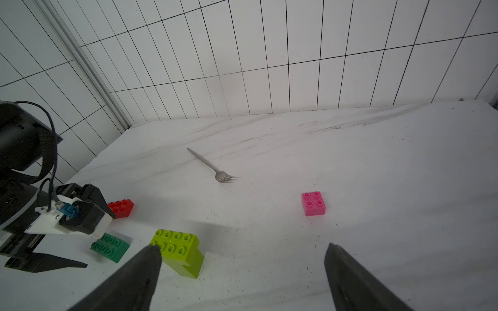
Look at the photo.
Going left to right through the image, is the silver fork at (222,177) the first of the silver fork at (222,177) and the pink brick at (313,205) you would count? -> yes
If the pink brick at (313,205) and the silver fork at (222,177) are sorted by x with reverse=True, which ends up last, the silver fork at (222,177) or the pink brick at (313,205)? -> the silver fork
